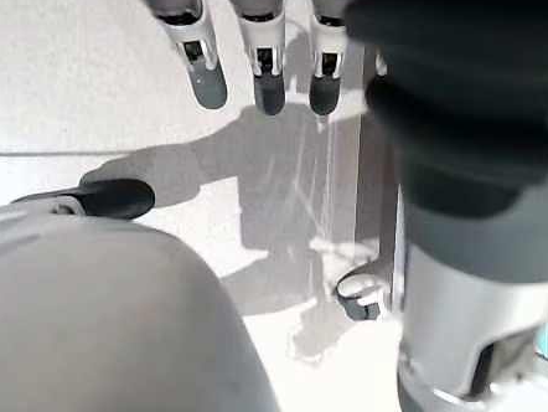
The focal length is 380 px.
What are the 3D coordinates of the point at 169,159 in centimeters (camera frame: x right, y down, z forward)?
(-18.0, -8.1, 67.0)

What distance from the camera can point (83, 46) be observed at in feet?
2.02

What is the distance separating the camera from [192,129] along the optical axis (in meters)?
0.68

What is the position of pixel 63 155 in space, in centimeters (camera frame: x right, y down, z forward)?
(-32.2, -7.7, 60.9)

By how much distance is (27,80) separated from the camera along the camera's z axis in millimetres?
588

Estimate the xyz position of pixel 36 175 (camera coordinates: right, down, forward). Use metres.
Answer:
(-0.355, -0.045, 0.596)

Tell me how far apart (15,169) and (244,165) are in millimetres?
352

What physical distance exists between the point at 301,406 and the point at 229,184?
49.2 cm

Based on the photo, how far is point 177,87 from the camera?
26.40 inches

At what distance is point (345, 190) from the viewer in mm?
805

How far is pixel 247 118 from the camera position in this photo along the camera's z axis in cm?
71.8

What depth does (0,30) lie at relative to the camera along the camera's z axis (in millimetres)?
573

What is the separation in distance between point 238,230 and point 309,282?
193mm

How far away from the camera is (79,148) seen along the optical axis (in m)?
0.62

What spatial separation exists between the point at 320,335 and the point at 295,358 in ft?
0.23

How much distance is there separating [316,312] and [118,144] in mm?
500

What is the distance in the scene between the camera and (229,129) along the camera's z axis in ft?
2.32

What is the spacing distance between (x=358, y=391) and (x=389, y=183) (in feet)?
1.56
